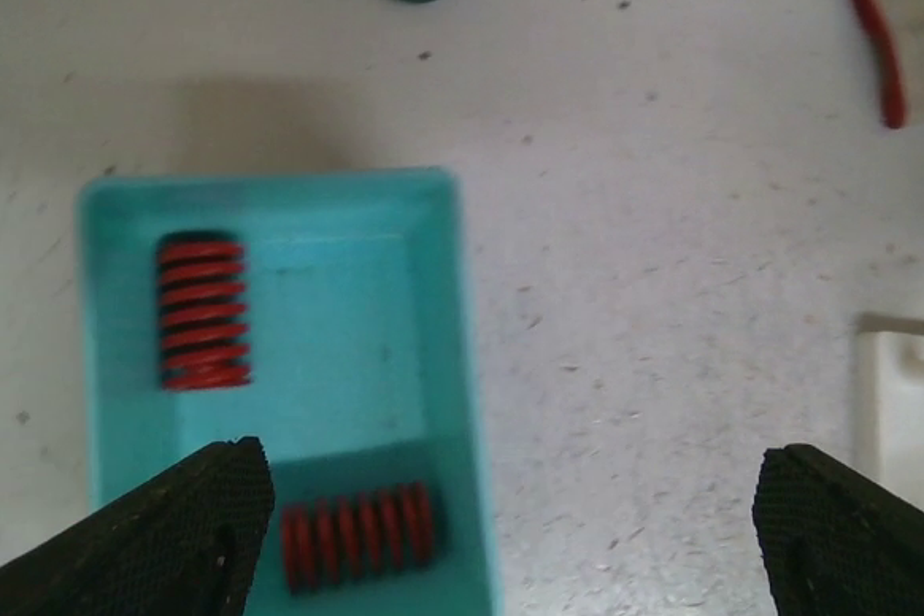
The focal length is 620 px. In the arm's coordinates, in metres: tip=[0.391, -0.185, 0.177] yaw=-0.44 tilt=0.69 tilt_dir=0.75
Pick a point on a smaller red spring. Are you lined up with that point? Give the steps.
Smaller red spring: pixel (365, 535)
Spot straight below the gripper: (404, 419)
Error right in the image ≈ -0.015 m
Error up in the image ≈ -0.040 m
Image right, in the arm's axes = (cos(yaw), sin(yaw)) = (cos(-0.44), sin(-0.44)) = (0.905, -0.426)
Image up, in the arm's axes = (-sin(yaw), cos(yaw)) = (0.426, 0.905)
Move = error right × image right + error up × image up = -0.015 × (0.905, -0.426) + (-0.040) × (0.426, 0.905) = (-0.031, -0.030) m
Target = tip + move = (0.391, -0.185) + (-0.031, -0.030) = (0.360, -0.215) m
Length of the move = √((-0.031)² + (-0.030)²) = 0.043 m
Lined up (within 0.02 m)? 0.043 ≥ 0.02, so no
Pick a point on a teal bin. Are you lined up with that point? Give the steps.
Teal bin: pixel (358, 404)
Spot straight below the gripper: (404, 419)
Error right in the image ≈ -0.019 m
Error up in the image ≈ 0.007 m
Image right, in the arm's axes = (cos(yaw), sin(yaw)) = (cos(-0.44), sin(-0.44)) = (0.905, -0.426)
Image up, in the arm's axes = (-sin(yaw), cos(yaw)) = (0.426, 0.905)
Move = error right × image right + error up × image up = -0.019 × (0.905, -0.426) + 0.007 × (0.426, 0.905) = (-0.014, 0.014) m
Target = tip + move = (0.391, -0.185) + (-0.014, 0.014) = (0.377, -0.171) m
Length of the move = √((-0.014)² + 0.014²) = 0.01980 m
Lined up (within 0.02 m)? 0.01980 < 0.02, so yes
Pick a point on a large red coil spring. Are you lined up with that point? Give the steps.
Large red coil spring: pixel (204, 329)
Spot straight below the gripper: (404, 419)
Error right in the image ≈ -0.072 m
Error up in the image ≈ 0.033 m
Image right, in the arm's axes = (cos(yaw), sin(yaw)) = (cos(-0.44), sin(-0.44)) = (0.905, -0.426)
Image up, in the arm's axes = (-sin(yaw), cos(yaw)) = (0.426, 0.905)
Move = error right × image right + error up × image up = -0.072 × (0.905, -0.426) + 0.033 × (0.426, 0.905) = (-0.051, 0.061) m
Target = tip + move = (0.391, -0.185) + (-0.051, 0.061) = (0.340, -0.124) m
Length of the move = √((-0.051)² + 0.061²) = 0.080 m
Lined up (within 0.02 m)? 0.080 ≥ 0.02, so no
